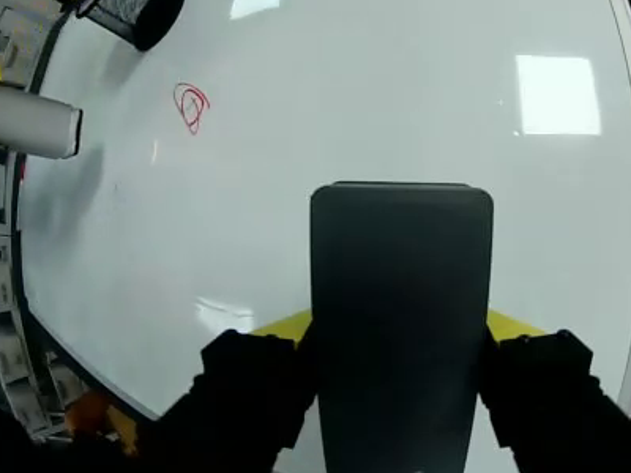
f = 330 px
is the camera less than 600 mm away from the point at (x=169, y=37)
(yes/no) Yes
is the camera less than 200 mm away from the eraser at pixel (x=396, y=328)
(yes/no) Yes
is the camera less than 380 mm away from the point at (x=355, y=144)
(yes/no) Yes
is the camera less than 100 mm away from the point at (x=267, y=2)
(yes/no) No
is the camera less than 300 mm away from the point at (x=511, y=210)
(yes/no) Yes
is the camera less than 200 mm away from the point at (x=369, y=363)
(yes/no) Yes
